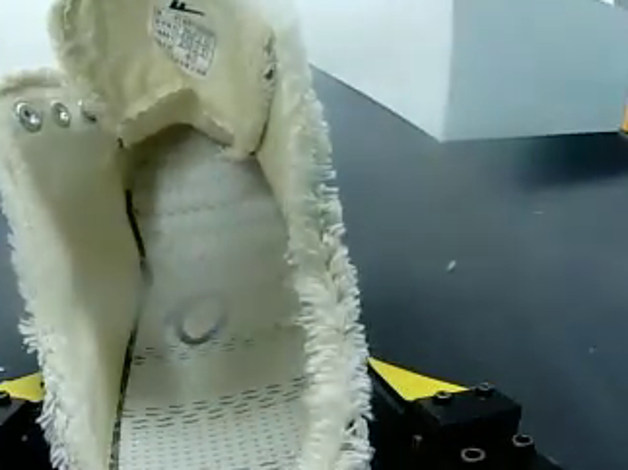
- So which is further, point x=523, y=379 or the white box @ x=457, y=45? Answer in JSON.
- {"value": "white box @ x=457, y=45"}
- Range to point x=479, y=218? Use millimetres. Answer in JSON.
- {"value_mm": 217}
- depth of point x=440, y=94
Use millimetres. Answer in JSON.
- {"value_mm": 285}
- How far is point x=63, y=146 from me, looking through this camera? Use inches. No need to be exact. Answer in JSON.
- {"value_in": 4}
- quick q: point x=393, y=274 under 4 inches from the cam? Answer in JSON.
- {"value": false}
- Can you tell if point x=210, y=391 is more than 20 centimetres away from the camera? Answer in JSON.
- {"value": false}
